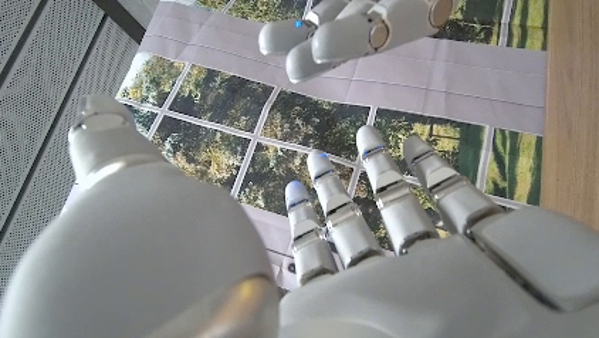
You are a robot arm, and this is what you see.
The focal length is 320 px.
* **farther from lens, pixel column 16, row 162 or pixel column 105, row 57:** pixel column 105, row 57
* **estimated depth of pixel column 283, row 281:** 50 centimetres
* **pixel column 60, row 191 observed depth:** 136 centimetres
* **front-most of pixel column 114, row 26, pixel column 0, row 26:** pixel column 0, row 26
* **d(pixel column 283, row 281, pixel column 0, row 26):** 128 centimetres
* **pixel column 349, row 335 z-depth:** 6 centimetres
